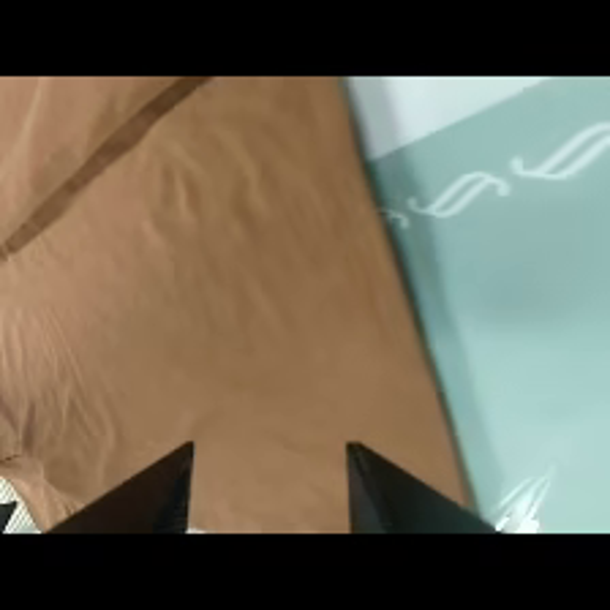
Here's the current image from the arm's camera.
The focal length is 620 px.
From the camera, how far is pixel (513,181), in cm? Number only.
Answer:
17.6
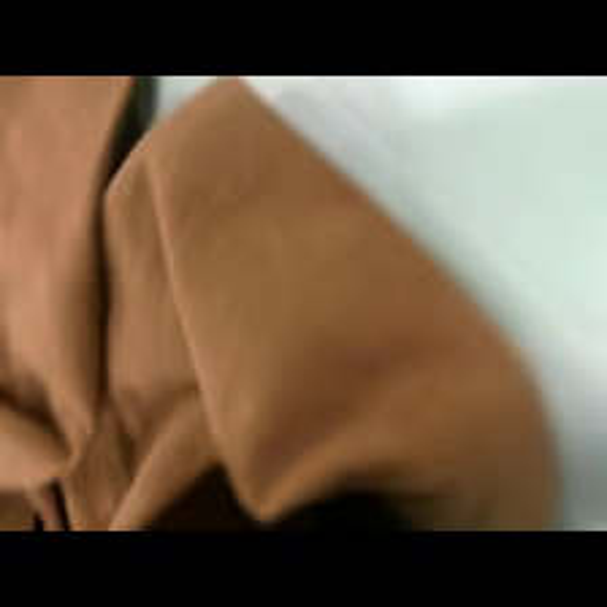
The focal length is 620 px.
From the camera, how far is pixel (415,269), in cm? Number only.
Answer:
12.5
